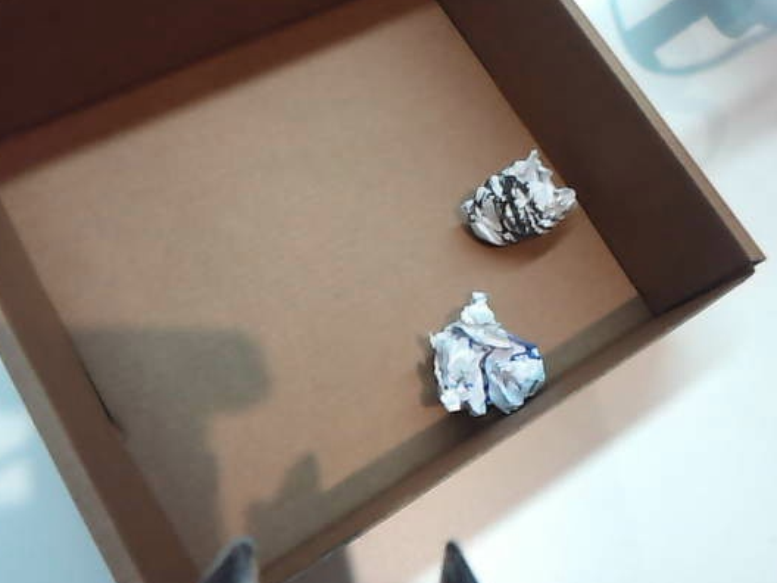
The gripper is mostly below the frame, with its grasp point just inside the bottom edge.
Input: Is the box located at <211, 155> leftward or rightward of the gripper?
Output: Left for the box located at <211, 155>.
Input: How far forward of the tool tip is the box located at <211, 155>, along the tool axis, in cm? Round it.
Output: Roughly 19cm ahead of the tips.
